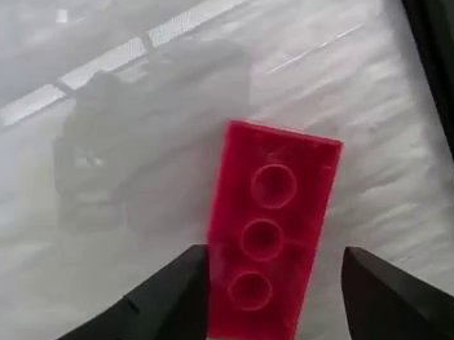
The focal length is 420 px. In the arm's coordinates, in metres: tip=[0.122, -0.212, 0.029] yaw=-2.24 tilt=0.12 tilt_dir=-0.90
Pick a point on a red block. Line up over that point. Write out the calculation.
Red block: pixel (269, 233)
Going straight down, the gripper lands at: (275, 243)
Error right in the picture: about -0.001 m
Error up in the picture: about 0.003 m
Picture right, in the arm's axes = (cos(yaw), sin(yaw)) = (cos(-2.24), sin(-2.24)) = (-0.620, -0.784)
Picture up, in the arm's axes = (-sin(yaw), cos(yaw)) = (0.784, -0.620)
Move = error right * picture right + error up * picture up = -0.001 * (-0.620, -0.784) + 0.003 * (0.784, -0.620) = (0.003, -0.001) m
New position = tip + move = (0.122, -0.212) + (0.003, -0.001) = (0.125, -0.213) m
Distance to move = sqrt(0.003^2 + (-0.001)^2) = 0.003 m
Lined up before the move (within 0.02 m)? 0.003 < 0.02, so yes
